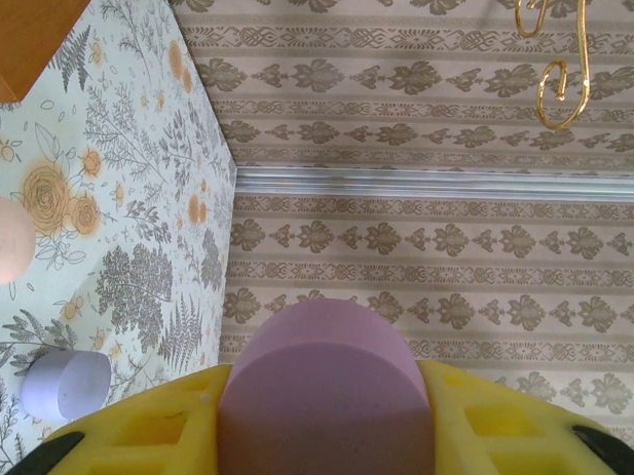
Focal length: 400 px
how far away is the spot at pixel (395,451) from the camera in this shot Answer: The spot at pixel (395,451) sits about 69 mm away.
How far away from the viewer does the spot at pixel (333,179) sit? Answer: Around 818 mm.
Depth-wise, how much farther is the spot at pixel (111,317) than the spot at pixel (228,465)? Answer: Roughly 254 mm farther from the camera.
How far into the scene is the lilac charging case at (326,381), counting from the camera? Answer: Close to 68 mm.
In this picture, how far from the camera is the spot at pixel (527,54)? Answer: Somewhere near 505 mm.
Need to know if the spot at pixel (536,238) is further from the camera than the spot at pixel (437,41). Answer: Yes.
